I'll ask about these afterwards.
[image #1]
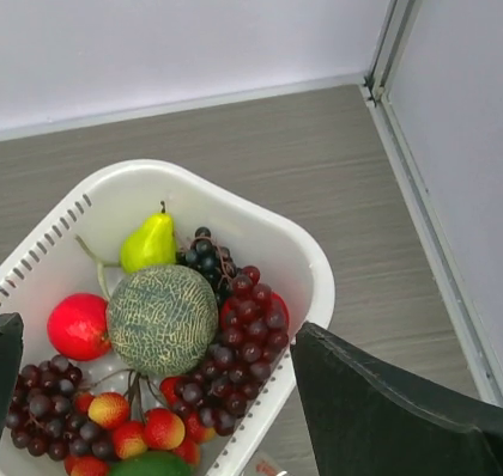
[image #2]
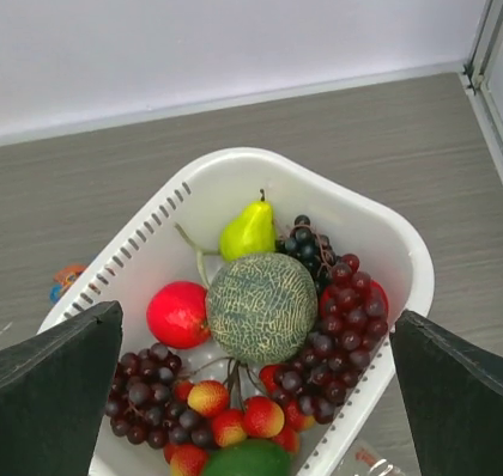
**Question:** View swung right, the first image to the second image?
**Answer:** no

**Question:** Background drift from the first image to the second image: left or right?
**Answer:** right

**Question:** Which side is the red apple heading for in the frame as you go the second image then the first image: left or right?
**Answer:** left

